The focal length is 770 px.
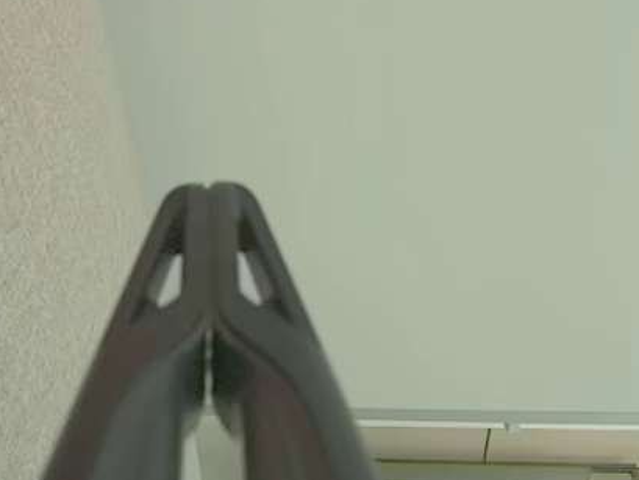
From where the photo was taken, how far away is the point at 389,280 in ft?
2.983

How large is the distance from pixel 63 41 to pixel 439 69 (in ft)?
1.653

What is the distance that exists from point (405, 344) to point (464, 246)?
0.159 m

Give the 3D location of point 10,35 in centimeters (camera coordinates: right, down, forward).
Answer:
(-11.1, -7.4, 25.6)

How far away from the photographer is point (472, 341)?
3.149 ft

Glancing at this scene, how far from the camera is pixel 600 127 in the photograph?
790 millimetres

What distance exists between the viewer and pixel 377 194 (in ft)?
2.760

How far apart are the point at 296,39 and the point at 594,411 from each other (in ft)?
1.973

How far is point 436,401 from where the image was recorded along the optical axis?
102.2 centimetres

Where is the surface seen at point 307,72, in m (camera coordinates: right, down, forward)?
(-0.011, -0.167, 0.756)

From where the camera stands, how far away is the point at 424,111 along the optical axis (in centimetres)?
78.2

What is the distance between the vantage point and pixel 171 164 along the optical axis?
81.8 centimetres

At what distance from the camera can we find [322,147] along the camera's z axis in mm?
806

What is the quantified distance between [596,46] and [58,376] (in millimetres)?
613

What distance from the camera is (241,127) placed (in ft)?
2.601

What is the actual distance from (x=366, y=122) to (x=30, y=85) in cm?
54.4

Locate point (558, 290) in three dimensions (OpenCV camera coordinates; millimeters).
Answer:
(260, 52, 909)
